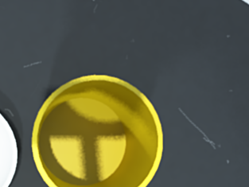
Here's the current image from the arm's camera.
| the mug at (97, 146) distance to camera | 30 centimetres |
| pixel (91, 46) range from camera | 32 centimetres |
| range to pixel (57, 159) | 29 centimetres |
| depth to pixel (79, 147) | 30 centimetres |
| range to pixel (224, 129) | 34 centimetres |
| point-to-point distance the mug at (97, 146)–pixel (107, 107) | 4 centimetres |
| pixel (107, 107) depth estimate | 31 centimetres |
